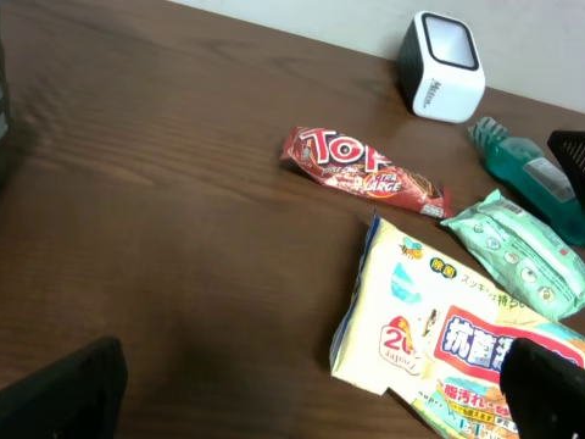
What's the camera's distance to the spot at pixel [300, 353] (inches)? 9.4 inches
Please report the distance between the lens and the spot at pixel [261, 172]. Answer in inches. 13.4 inches
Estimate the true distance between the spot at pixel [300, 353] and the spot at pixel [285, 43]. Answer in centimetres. 42.3 centimetres
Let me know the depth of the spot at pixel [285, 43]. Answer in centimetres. 52.3 centimetres
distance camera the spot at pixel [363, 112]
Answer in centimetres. 45.7 centimetres
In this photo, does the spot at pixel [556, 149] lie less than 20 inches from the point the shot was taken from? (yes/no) yes
